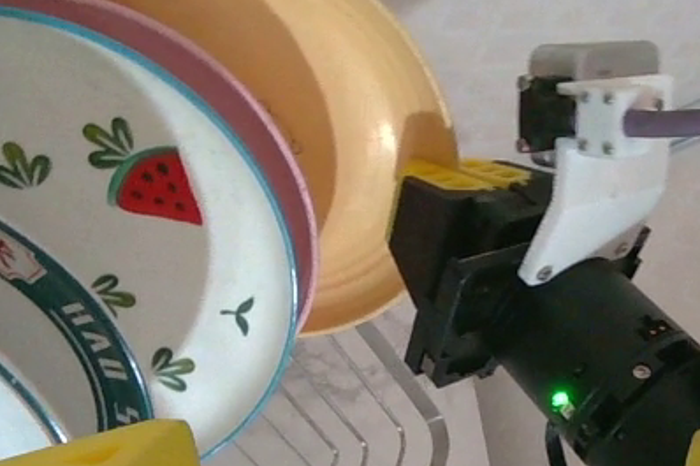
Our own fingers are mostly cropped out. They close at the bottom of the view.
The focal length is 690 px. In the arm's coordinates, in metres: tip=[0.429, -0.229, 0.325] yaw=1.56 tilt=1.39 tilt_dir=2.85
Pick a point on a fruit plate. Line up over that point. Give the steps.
Fruit plate: pixel (106, 215)
Where the gripper would land: left of the picture
Gap right in the picture ≈ 0.009 m
Gap up in the picture ≈ 0.141 m
Picture right, in the arm's axes = (cos(yaw), sin(yaw)) = (cos(1.56), sin(1.56)) = (0.011, 1.000)
Picture up, in the arm's axes = (-sin(yaw), cos(yaw)) = (-1.000, 0.011)
Move = gap right × picture right + gap up × picture up = 0.009 × (0.011, 1.000) + 0.141 × (-1.000, 0.011) = (-0.141, 0.011) m
New position = tip + move = (0.429, -0.229) + (-0.141, 0.011) = (0.288, -0.218) m
Length of the move = √((-0.141)² + 0.011²) = 0.141 m
Lined up already (within 0.02 m)? 0.141 ≥ 0.02, so no
